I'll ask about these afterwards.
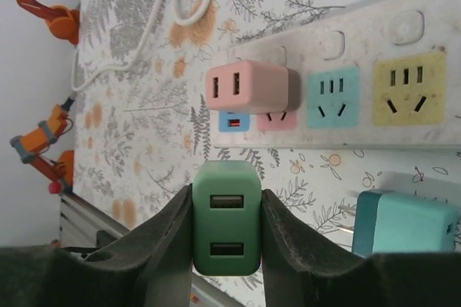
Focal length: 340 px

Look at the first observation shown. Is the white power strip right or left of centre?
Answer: Right
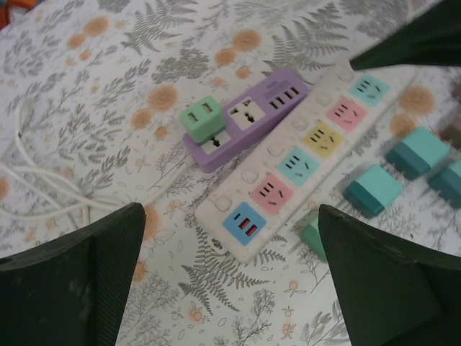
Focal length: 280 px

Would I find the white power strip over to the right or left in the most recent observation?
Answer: Right
